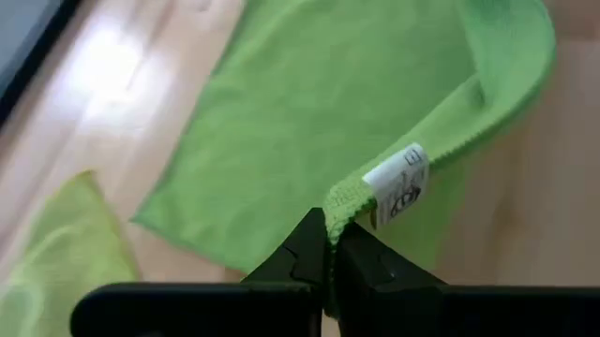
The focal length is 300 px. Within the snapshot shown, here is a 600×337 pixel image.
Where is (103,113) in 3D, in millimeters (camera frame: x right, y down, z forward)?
(-203, -59, 306)

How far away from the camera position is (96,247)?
10.23 inches

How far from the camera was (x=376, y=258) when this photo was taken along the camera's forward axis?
0.226 ft

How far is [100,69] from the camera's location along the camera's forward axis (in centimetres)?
32.6

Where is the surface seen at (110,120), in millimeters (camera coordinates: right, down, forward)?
(-193, -52, 302)

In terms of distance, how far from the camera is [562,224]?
0.20 m

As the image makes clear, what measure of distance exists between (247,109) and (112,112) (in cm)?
14.7

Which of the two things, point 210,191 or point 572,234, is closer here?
point 572,234

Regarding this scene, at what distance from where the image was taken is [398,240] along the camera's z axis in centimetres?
21.0

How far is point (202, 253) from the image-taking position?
0.24m

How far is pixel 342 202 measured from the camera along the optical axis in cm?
9.2

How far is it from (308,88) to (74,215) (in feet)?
0.79

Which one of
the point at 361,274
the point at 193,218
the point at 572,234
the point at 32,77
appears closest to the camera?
the point at 361,274

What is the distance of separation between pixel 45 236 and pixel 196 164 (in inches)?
6.04

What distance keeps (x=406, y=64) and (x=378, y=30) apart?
43mm

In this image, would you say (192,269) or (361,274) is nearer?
(361,274)

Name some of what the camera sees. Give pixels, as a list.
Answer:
- white care label (398, 183)

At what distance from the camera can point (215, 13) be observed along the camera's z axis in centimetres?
31.7
